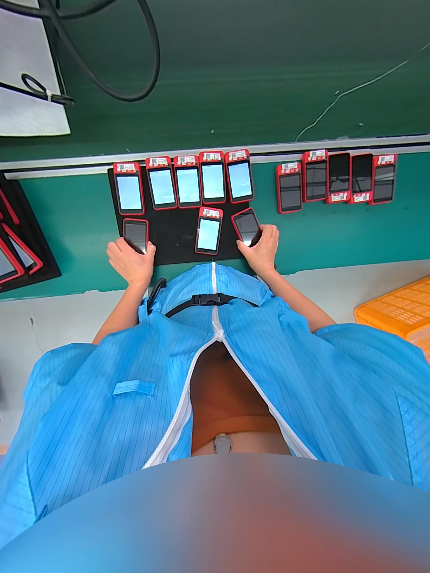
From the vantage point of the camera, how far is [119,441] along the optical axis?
180 millimetres

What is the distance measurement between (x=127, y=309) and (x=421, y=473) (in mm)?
484

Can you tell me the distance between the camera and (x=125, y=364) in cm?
24.5

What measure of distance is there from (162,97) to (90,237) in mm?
394

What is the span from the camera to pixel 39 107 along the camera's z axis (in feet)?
1.268

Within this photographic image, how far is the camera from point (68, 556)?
4.99 inches

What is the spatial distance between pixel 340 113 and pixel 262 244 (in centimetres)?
38.3

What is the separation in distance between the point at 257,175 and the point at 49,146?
53.2cm

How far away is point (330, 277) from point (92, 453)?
5.953 feet

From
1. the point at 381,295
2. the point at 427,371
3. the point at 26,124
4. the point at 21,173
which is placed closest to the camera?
the point at 427,371

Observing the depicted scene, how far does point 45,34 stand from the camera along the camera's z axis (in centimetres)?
35.9

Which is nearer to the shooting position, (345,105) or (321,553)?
(321,553)

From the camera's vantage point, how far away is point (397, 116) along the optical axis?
0.551 meters

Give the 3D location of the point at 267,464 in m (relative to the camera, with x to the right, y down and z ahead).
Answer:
(0.046, 0.157, 0.185)

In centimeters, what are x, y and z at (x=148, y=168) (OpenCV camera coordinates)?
(-16.3, -28.7, 51.3)

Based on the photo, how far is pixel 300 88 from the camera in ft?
1.683

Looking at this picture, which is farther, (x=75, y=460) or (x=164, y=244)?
(x=164, y=244)

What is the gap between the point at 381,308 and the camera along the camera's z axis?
1396mm

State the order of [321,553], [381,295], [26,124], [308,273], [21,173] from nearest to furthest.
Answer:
[321,553], [26,124], [21,173], [381,295], [308,273]

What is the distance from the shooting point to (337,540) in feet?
0.521

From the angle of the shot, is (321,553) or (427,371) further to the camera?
(427,371)

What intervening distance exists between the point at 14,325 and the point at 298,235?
5.856ft

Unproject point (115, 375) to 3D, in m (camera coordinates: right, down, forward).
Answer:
(-0.107, 0.095, 0.227)
